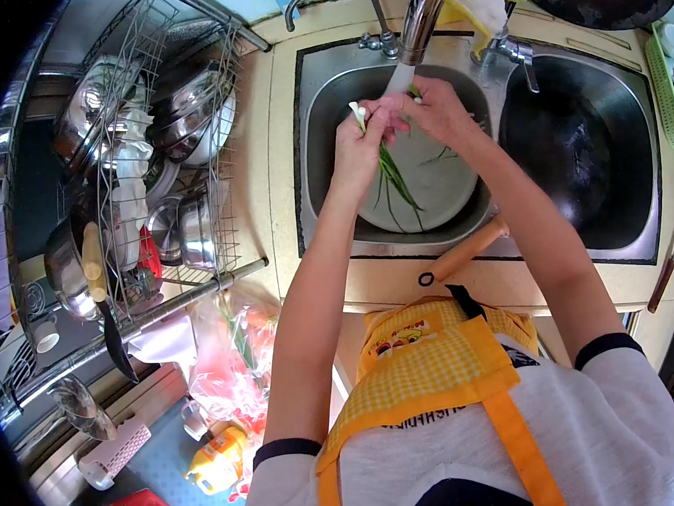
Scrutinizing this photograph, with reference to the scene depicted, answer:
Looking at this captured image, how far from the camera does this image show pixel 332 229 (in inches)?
11.89

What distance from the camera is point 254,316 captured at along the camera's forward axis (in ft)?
1.784

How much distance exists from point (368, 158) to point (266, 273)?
357 millimetres

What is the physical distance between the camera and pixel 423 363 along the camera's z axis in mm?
213

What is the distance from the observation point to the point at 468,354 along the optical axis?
0.193 meters

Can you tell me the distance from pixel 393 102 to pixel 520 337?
35.9 cm

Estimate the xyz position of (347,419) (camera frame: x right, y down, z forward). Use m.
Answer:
(0.003, 0.134, 0.193)

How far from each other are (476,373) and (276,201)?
18.02 inches

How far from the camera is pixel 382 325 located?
411 millimetres

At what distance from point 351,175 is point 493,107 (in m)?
0.303

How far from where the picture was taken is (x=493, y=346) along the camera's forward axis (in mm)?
186

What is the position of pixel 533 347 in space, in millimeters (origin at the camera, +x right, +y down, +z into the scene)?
(296, 145, 322)

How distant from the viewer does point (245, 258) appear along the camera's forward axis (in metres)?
0.565

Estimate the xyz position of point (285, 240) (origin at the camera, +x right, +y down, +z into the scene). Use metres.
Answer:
(-0.102, -0.025, 0.535)

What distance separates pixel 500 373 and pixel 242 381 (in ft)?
1.711

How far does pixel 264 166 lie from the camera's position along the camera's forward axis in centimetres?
51.7

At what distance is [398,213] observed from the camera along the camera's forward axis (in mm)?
525
